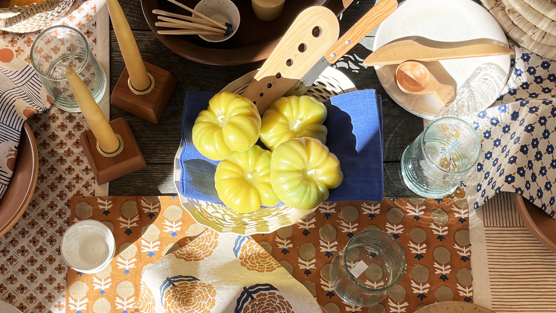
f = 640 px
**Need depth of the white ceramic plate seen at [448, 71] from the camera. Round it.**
36 in

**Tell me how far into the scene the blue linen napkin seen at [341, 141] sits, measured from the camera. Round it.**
33 in

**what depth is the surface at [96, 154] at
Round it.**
34 in

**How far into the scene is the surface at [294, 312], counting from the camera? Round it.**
32 in

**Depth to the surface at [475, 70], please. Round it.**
36 in

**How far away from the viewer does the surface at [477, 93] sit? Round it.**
36 in

